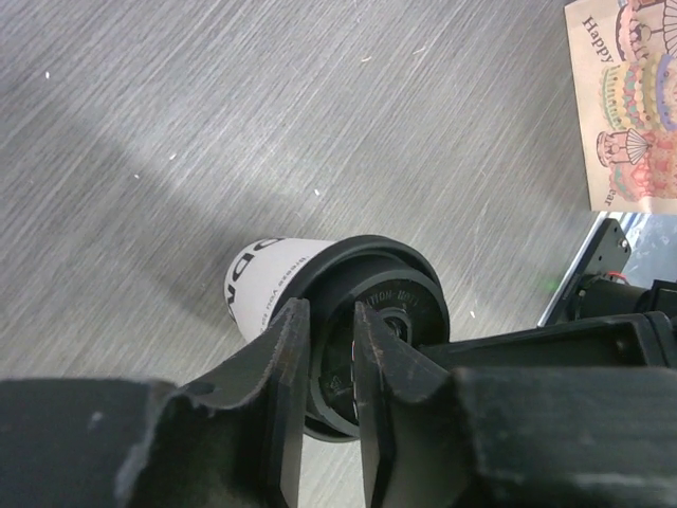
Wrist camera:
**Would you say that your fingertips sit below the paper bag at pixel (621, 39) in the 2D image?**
yep

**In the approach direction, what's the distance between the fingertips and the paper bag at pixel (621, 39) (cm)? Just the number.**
28.3

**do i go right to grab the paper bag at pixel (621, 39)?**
yep

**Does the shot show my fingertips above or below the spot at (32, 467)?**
above

